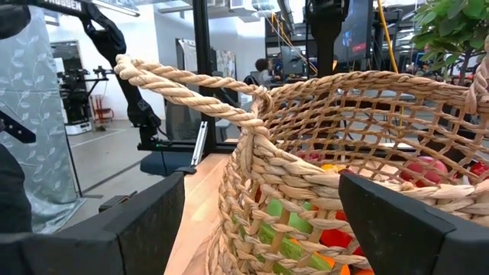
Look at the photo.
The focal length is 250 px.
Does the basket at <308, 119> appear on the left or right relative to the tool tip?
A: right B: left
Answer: A
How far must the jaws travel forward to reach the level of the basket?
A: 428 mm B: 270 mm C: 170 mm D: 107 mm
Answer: B
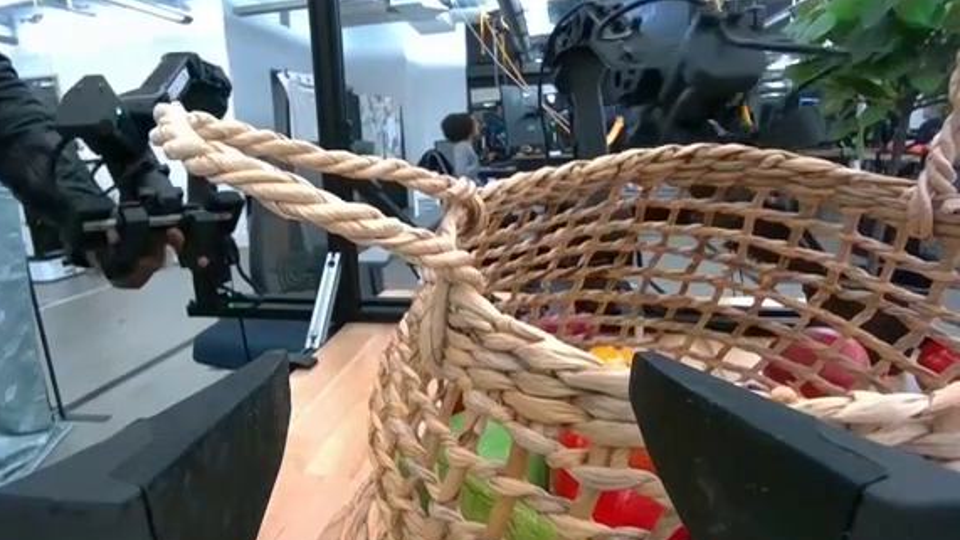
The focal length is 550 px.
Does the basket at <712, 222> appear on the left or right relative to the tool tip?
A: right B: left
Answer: A
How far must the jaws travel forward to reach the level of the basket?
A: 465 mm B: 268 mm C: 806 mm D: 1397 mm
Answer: B
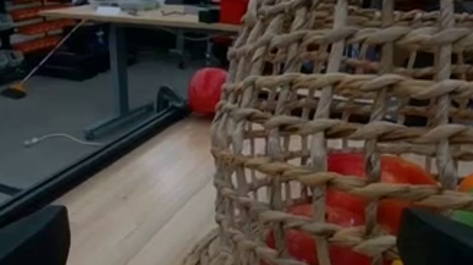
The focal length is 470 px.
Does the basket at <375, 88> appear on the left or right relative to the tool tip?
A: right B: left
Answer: A
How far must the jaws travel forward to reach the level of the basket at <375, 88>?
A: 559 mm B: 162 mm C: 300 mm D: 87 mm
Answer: D
